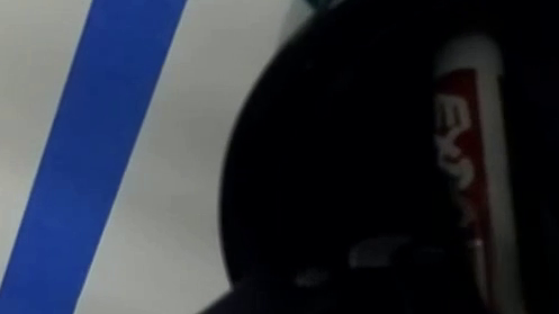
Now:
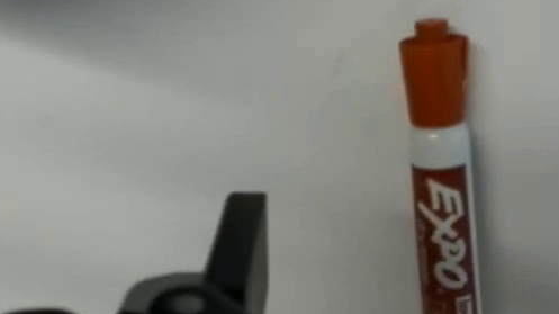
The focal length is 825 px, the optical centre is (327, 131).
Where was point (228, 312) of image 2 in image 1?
on the gripper
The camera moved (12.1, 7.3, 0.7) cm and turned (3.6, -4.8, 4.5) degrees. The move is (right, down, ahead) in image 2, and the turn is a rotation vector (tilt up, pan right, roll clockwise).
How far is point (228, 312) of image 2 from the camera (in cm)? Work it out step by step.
Same point in image 1: it moves with the camera, so can't triangulate
Estimated depth ≈ 11.4 cm
